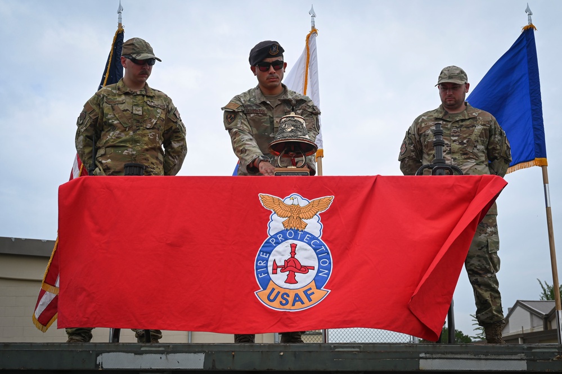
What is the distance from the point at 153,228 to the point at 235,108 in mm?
1668

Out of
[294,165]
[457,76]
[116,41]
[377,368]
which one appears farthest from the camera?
[116,41]

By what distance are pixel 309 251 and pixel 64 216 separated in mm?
1284

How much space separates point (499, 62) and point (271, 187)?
212 inches

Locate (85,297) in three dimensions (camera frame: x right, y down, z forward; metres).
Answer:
(-0.96, 0.54, 3.01)

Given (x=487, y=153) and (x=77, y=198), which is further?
(x=487, y=153)

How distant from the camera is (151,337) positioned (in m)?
3.83

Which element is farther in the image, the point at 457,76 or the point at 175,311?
the point at 457,76

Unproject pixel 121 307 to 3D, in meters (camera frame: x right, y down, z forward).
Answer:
(-0.77, 0.59, 2.96)

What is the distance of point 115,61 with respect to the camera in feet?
23.4

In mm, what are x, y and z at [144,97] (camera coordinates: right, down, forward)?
(-997, -652, 4457)

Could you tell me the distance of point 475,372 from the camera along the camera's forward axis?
96.8 inches

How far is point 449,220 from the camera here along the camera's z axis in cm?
309

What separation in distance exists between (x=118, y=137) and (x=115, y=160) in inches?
6.6

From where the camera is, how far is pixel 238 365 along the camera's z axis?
2.42 meters

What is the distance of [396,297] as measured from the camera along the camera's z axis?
290 cm

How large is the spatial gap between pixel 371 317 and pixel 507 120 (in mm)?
5245

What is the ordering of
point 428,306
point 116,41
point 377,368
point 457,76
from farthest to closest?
point 116,41 > point 457,76 > point 428,306 > point 377,368

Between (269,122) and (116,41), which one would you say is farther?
(116,41)

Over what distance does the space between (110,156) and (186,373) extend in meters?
2.16

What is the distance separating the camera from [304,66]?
8.70m

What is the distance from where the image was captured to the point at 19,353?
7.99 ft

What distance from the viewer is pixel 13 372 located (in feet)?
8.07
